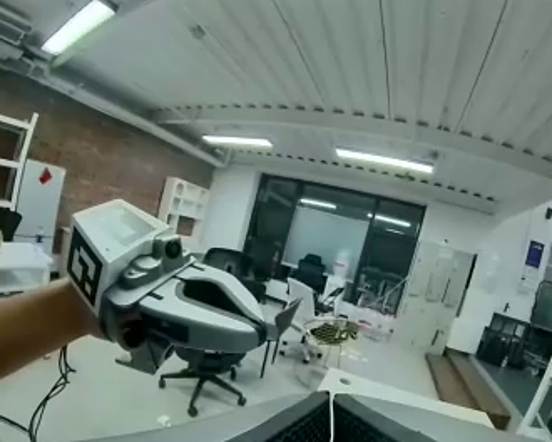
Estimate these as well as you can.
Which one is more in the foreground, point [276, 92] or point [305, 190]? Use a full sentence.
In the depth comparison of point [276, 92] and point [305, 190], the closer one is point [276, 92].
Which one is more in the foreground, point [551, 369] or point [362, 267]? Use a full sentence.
In the depth comparison of point [551, 369] and point [362, 267], the closer one is point [551, 369].
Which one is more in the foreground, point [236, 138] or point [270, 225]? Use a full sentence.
In the depth comparison of point [236, 138] and point [270, 225], the closer one is point [236, 138].
